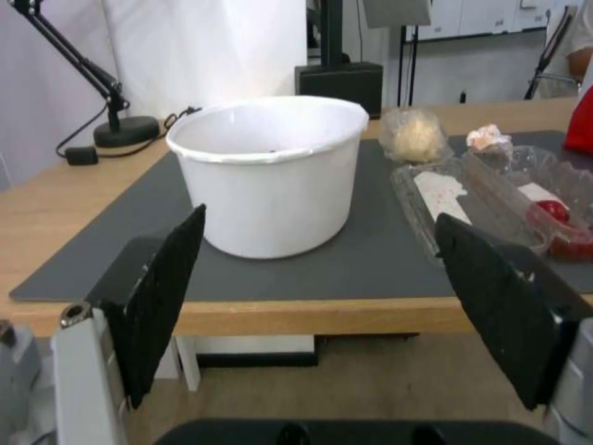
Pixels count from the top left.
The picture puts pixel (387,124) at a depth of 20.2 inches.
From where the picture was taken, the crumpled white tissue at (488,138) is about 19.6 inches away.
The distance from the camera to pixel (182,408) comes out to 43.0 inches.
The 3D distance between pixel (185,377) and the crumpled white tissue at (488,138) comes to 46.8 inches.
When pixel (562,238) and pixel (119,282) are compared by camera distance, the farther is pixel (562,238).
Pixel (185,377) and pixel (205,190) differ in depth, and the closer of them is pixel (205,190).
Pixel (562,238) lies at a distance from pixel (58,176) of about 29.0 inches.
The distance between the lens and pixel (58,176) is 21.4 inches.
